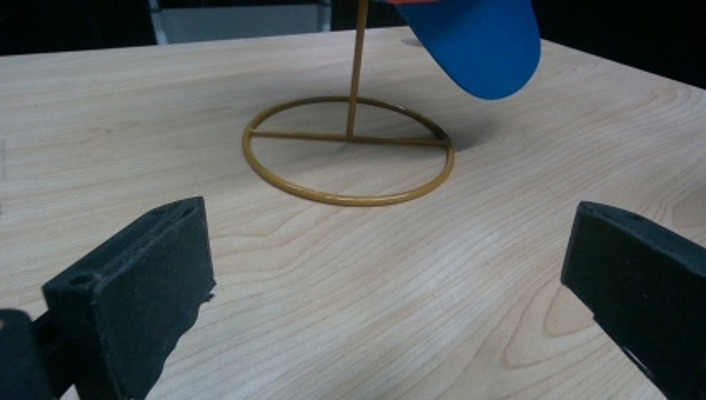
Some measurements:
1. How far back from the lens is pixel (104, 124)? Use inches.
10.7 in
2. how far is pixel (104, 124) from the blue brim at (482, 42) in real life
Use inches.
11.0 in
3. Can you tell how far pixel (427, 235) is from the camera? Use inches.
8.0 in
